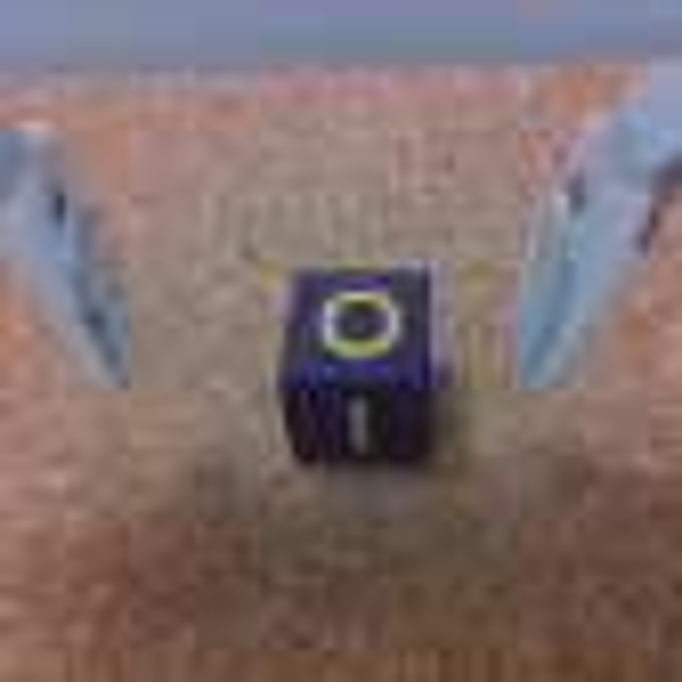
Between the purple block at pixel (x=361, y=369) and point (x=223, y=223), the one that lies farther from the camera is point (x=223, y=223).
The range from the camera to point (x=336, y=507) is 20.7 cm.
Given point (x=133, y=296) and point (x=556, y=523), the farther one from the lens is point (x=133, y=296).
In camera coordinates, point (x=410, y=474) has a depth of 21.2 cm.
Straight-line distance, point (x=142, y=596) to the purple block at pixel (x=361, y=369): 7.2 cm.
